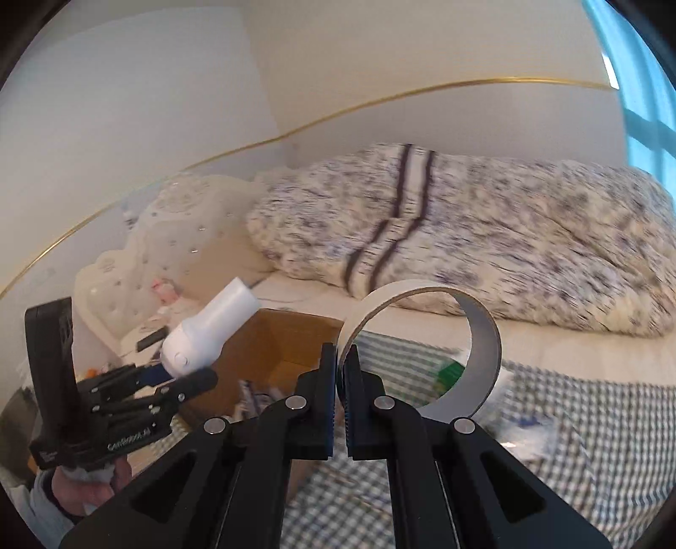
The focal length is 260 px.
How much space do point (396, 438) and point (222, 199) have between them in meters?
1.53

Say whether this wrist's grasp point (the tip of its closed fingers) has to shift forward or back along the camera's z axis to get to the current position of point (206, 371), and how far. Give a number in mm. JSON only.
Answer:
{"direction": "forward", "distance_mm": 51}

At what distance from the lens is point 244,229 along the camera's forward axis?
43.04 inches

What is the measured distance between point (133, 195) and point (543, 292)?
166.1cm

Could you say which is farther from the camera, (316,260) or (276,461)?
(316,260)

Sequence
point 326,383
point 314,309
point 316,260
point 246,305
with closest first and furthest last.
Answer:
point 326,383, point 246,305, point 314,309, point 316,260

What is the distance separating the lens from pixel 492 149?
909 mm

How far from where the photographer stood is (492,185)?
27.06 inches

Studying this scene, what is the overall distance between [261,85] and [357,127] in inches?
36.26

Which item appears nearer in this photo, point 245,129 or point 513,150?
point 513,150

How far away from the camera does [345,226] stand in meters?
0.92

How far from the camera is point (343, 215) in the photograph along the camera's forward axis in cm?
93.6

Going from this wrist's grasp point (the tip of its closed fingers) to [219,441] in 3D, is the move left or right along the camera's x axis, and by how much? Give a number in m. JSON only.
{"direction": "left", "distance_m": 0.035}

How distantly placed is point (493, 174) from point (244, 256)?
99.0 centimetres

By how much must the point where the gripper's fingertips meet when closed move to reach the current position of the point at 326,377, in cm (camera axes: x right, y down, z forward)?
(-0.5, -0.1, -3.5)

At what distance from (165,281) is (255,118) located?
125.0cm

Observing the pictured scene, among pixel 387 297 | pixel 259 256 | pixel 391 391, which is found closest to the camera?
pixel 387 297

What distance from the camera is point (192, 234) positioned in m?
1.21

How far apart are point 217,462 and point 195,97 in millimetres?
1868

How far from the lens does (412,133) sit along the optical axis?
1110 millimetres

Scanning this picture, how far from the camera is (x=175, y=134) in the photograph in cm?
112.9

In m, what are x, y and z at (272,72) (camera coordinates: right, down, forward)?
(-0.461, -1.497, 1.351)

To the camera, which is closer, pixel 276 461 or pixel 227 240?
pixel 276 461

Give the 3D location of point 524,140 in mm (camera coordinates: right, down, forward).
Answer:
(807, -621, 783)

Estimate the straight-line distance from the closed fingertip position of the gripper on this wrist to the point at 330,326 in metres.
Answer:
0.28

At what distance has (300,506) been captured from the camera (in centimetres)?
27.2

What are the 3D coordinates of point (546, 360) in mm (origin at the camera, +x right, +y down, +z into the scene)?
(377, 138, 345)
